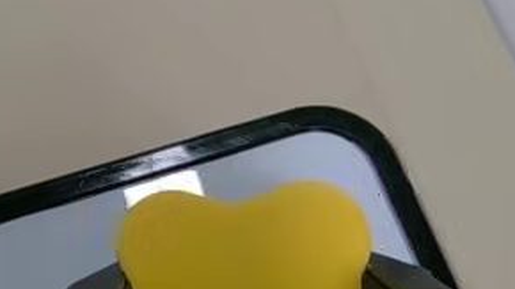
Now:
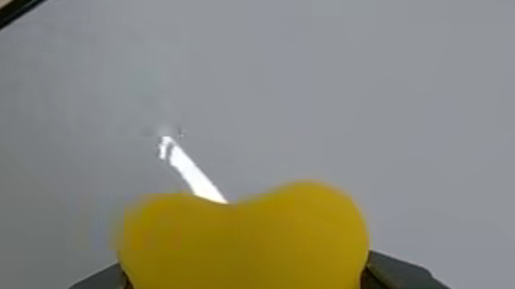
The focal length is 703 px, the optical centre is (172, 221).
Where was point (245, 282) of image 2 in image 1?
moved
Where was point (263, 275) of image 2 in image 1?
moved
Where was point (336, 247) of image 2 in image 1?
moved
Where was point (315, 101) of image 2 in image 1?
out of view
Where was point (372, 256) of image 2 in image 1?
on the gripper
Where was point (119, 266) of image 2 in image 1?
on the gripper
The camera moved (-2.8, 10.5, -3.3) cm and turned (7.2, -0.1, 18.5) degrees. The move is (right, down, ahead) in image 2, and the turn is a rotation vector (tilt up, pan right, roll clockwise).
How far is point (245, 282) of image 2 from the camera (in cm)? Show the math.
Match in image 1: it moved, so can't triangulate
Depth by eye ≈ 9.0 cm
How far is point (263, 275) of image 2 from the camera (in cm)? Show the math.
Match in image 1: it moved, so can't triangulate
Depth by eye ≈ 9.0 cm
